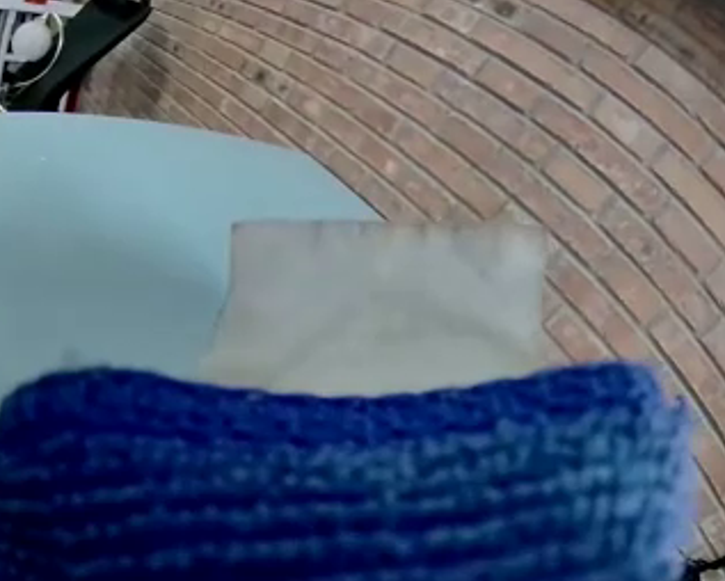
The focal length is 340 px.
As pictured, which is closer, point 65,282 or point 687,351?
point 65,282

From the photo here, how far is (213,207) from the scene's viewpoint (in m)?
0.380

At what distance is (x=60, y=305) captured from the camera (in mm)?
183

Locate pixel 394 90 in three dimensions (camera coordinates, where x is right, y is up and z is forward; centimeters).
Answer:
(5.9, 39.0, 65.5)

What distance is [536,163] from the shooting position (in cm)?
53.1

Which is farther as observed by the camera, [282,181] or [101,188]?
[282,181]

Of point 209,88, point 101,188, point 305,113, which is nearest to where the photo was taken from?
point 101,188

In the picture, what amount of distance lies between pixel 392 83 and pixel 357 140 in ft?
0.424

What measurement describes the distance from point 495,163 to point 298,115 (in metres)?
0.463

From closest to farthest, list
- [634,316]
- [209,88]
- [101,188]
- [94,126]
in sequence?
[101,188]
[94,126]
[634,316]
[209,88]

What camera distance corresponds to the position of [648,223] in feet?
1.458

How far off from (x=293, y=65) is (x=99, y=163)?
610mm

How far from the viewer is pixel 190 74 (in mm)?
1009

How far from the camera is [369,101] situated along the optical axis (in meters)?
0.686

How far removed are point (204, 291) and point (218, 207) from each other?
0.155 m

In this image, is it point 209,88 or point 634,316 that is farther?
point 209,88

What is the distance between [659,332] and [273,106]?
0.924m

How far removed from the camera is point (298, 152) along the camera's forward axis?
0.750 meters

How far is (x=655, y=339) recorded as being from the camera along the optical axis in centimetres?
44.3

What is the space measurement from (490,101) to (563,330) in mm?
404

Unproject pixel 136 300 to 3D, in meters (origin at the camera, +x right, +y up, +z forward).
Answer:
(-0.159, -0.001, 0.222)

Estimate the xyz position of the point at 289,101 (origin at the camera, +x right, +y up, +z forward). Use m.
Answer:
(-0.169, 0.450, 0.799)

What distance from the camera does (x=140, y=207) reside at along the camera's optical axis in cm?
30.9
